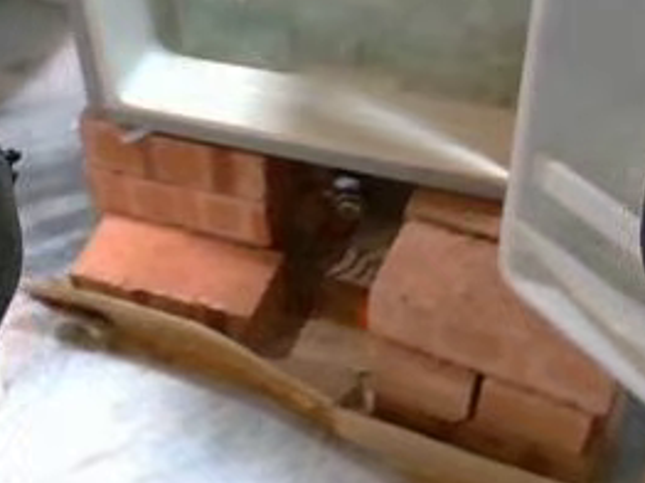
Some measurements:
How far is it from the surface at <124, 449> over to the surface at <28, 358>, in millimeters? 146 millimeters
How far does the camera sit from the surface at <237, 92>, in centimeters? 90.3 centimeters
